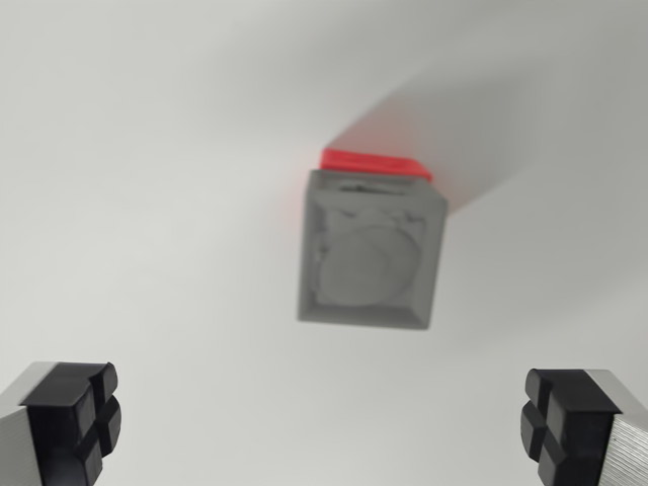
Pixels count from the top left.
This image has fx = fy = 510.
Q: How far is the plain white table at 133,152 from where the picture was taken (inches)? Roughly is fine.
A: The depth is 11 in.
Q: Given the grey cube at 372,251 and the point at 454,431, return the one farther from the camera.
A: the point at 454,431
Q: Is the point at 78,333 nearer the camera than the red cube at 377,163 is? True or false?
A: False.
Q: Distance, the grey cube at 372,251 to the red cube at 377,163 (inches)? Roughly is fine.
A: About 4 in apart.
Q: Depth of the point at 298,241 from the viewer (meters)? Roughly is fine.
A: 0.31 m.
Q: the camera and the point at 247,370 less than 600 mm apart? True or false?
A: True.
